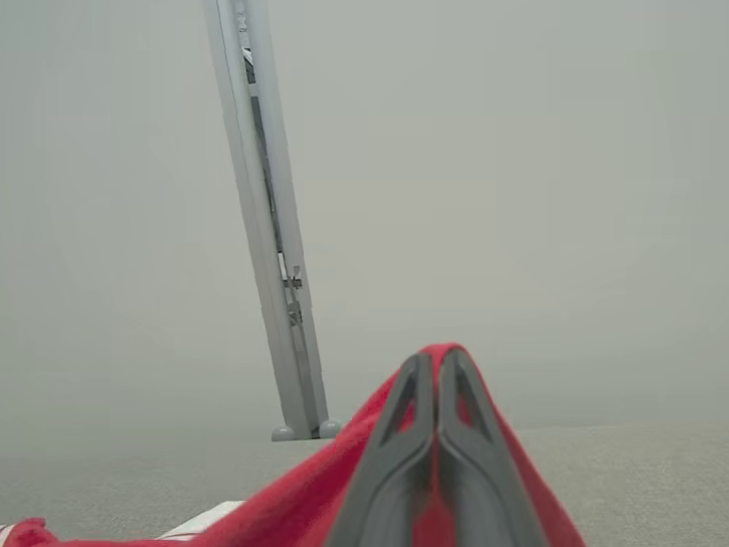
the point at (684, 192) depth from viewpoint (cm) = 63.5
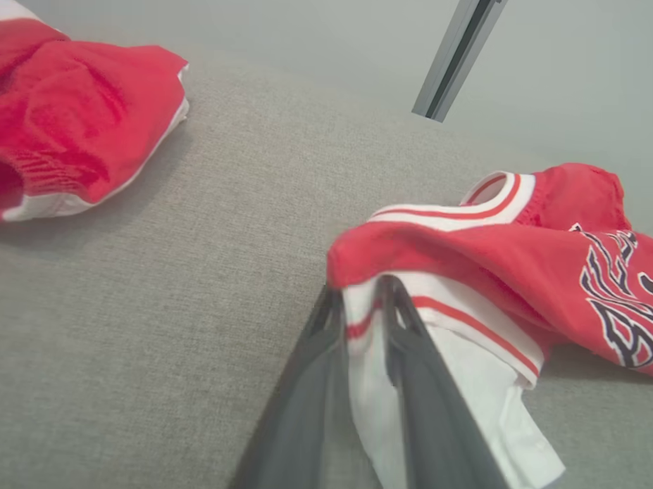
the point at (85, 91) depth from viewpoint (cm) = 19.5
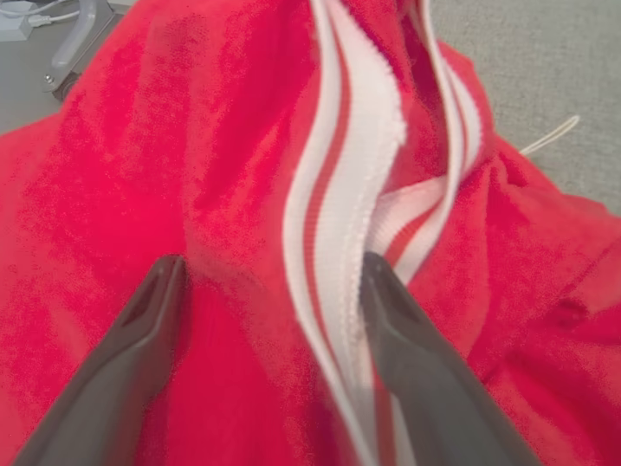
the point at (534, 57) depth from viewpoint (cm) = 19.1
